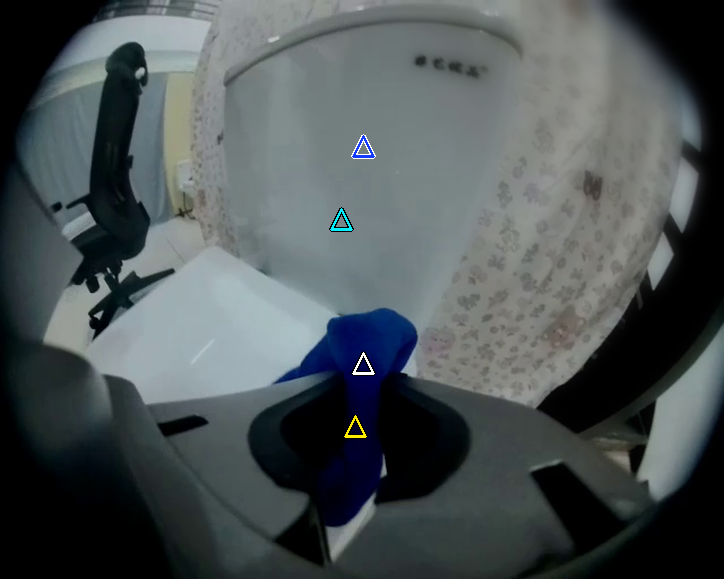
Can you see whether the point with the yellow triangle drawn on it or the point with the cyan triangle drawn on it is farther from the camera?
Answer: the point with the cyan triangle drawn on it
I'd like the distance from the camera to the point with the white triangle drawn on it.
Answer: around 9.0 centimetres
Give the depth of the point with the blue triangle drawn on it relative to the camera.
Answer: around 11.1 centimetres
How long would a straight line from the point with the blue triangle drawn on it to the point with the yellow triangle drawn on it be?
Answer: around 19.7 centimetres
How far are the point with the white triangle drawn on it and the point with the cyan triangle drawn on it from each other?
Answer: around 12.9 centimetres
